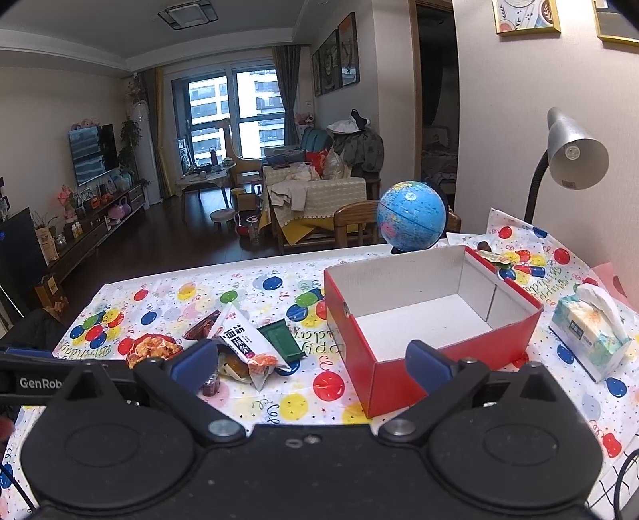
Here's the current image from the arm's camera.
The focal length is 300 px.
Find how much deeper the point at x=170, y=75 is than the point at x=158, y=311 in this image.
317 cm
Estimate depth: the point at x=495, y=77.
78 cm
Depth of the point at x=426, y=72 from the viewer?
393 cm
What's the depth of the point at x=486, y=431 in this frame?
5 cm
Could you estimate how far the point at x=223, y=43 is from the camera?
329 cm
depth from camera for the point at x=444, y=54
369 cm
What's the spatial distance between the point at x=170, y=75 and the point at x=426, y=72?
429 cm
